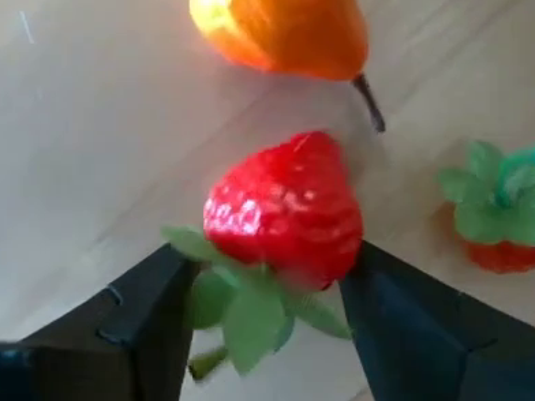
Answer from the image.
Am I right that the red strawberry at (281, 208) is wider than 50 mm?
No.
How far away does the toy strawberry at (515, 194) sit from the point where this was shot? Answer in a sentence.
Measured from the camera, the toy strawberry at (515, 194) is 93 mm away.
